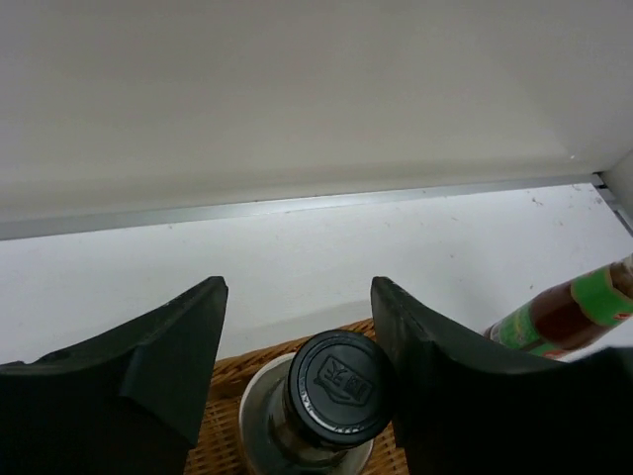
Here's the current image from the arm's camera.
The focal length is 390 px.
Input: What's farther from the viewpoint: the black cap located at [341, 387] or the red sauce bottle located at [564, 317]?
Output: The red sauce bottle.
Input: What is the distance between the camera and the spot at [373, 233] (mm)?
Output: 455 mm.
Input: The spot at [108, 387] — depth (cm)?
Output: 6.7 cm.
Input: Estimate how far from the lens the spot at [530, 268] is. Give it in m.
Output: 0.459 m.
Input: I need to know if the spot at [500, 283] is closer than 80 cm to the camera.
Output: Yep.
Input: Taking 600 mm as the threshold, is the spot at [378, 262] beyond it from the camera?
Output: Nope.
